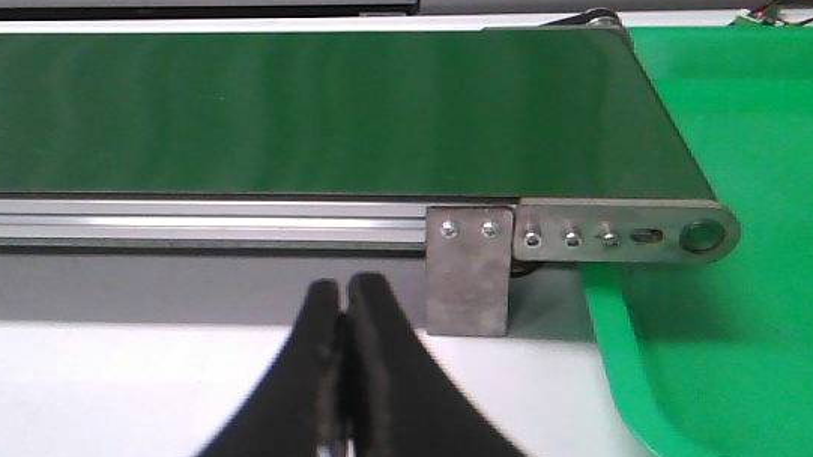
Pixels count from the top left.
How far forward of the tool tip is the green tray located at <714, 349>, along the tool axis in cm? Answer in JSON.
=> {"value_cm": 15.4}
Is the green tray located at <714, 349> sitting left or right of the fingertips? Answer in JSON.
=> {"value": "right"}
